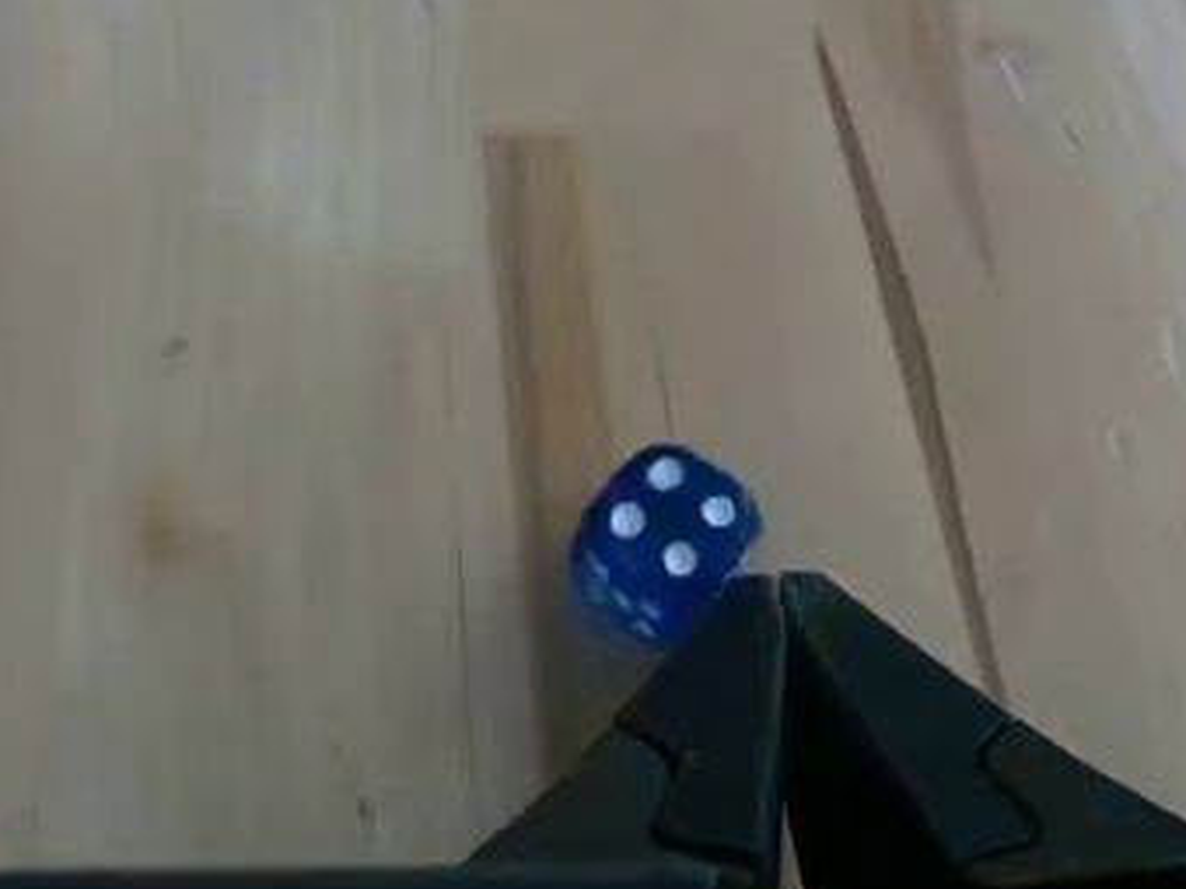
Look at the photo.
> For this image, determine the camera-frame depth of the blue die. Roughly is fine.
approx. 102 mm
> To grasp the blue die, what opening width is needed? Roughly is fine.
approx. 14 mm
